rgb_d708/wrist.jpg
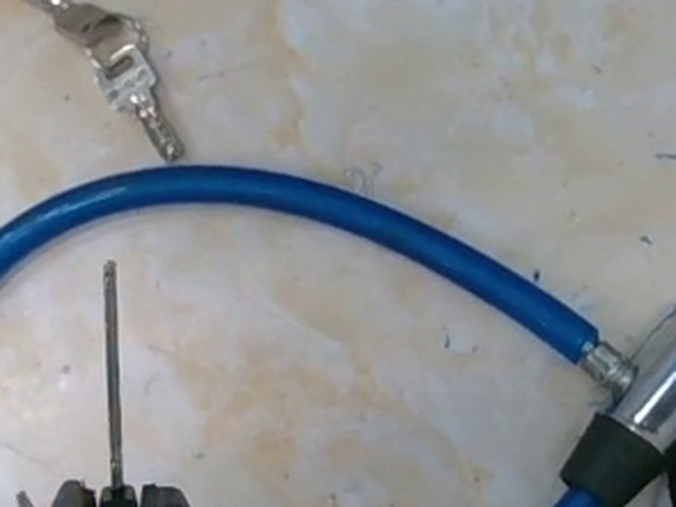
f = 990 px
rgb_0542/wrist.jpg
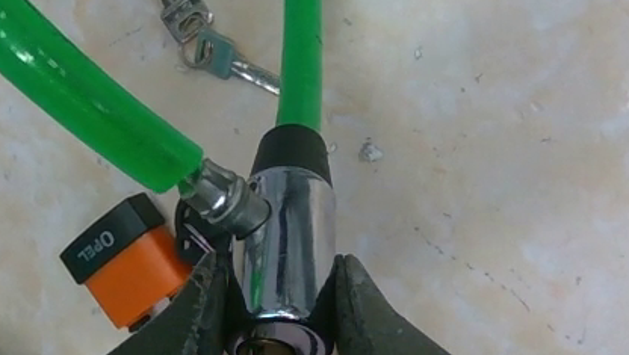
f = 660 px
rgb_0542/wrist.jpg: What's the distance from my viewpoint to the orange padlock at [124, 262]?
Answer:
The depth is 25.9 cm.
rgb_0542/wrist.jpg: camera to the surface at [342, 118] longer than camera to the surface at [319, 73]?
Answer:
yes
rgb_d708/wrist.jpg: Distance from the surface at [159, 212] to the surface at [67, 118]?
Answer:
Straight line: 4.5 cm.
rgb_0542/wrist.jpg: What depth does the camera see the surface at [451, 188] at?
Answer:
Maybe 23.5 cm.
